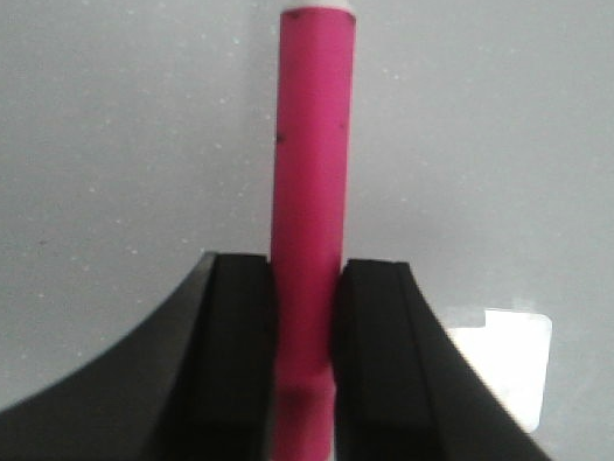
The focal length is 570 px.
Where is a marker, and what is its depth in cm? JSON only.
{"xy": [318, 22], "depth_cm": 10.3}
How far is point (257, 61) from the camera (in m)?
0.147
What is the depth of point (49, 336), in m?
0.151
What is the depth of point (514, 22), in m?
0.150
